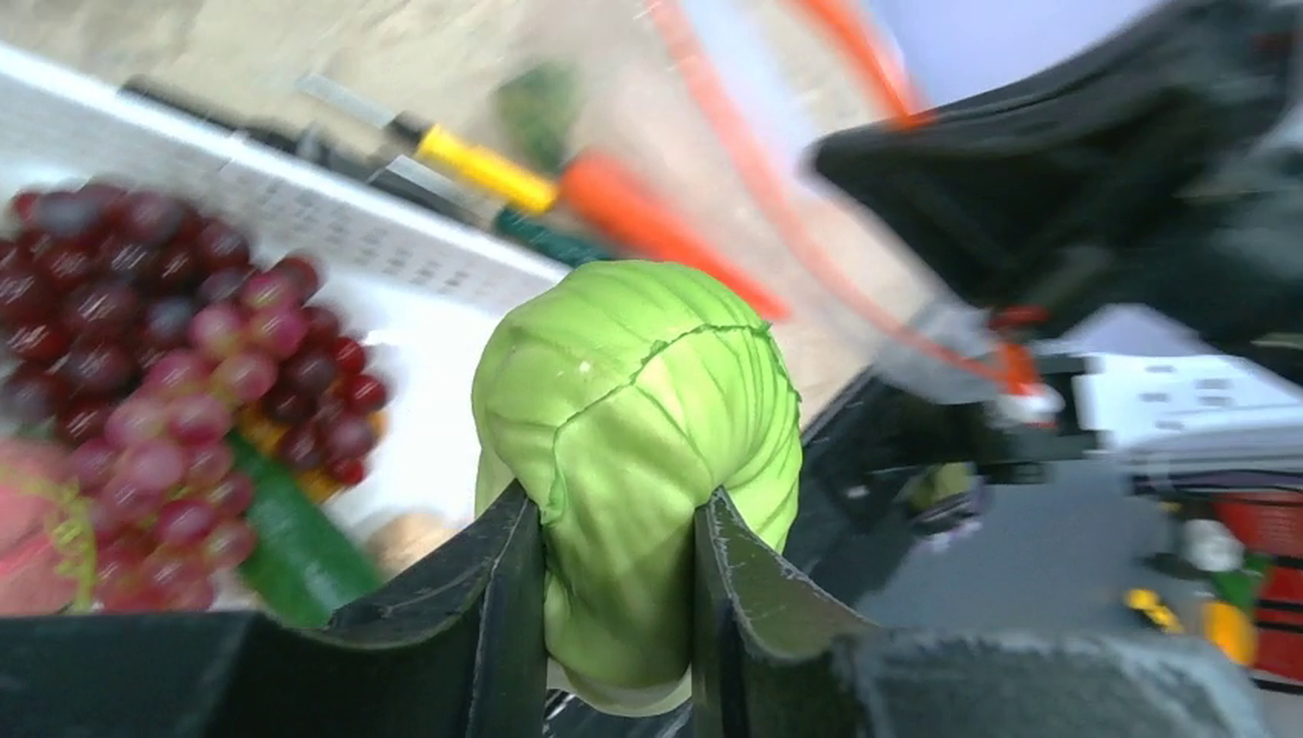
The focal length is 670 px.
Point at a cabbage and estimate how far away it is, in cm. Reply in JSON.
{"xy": [638, 415], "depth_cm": 11.4}
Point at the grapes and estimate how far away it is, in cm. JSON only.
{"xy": [139, 369], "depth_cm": 25.3}
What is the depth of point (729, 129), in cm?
50.8
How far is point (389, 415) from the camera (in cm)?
35.3
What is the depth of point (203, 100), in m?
0.33
